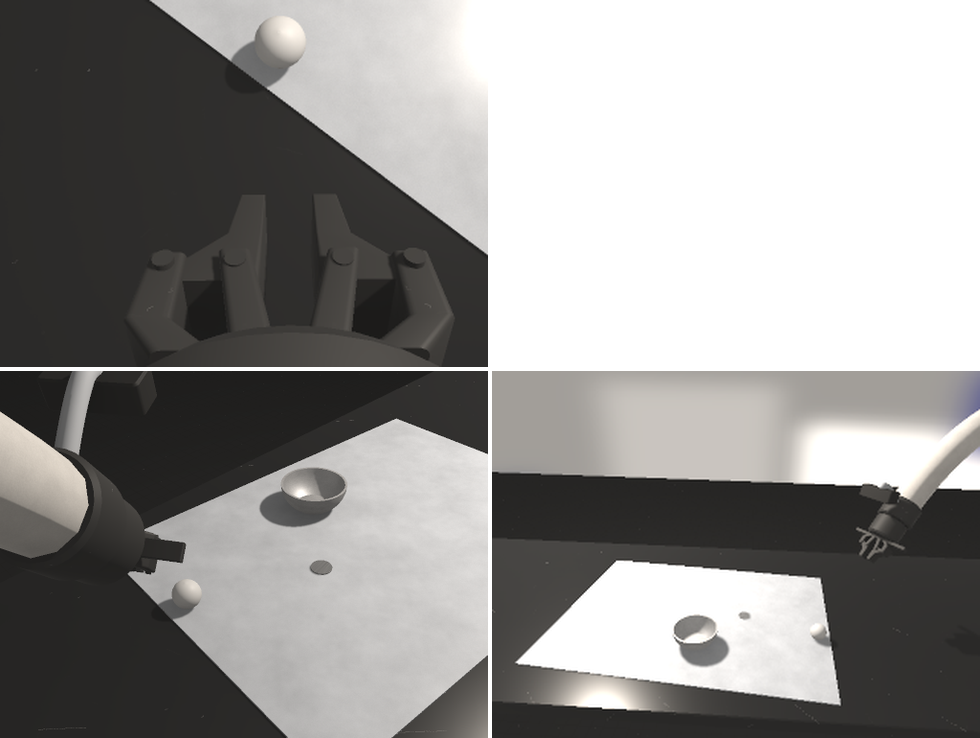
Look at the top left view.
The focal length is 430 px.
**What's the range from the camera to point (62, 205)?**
Maybe 29.4cm.

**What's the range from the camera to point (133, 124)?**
Maybe 29.2cm.

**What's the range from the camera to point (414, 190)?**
Maybe 26.6cm.

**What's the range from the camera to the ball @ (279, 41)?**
Maybe 24.9cm.

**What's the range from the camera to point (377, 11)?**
Maybe 27.5cm.

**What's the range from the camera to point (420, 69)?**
Maybe 27.0cm.

